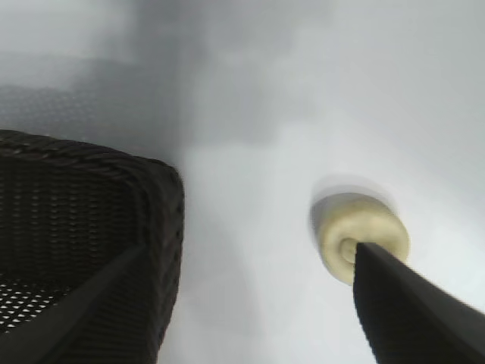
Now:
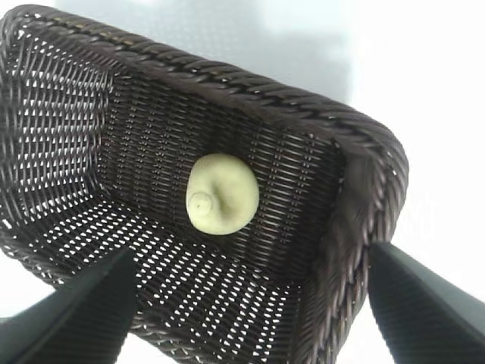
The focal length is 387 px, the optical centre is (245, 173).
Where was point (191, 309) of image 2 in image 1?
out of view
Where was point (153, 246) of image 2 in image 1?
out of view
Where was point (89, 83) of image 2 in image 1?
out of view
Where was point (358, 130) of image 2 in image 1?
[114, 165]
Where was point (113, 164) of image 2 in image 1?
out of view
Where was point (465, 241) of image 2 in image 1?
[280, 236]
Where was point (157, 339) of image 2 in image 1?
out of view
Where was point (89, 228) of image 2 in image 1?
out of view
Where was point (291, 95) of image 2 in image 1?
[61, 146]
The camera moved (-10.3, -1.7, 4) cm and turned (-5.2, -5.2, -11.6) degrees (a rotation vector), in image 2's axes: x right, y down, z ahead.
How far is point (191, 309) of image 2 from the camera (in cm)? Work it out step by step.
Same point in image 1: out of view, so can't triangulate
Depth ≈ 28.5 cm
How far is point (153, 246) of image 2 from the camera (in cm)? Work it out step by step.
Same point in image 1: out of view, so can't triangulate
Depth ≈ 32.8 cm
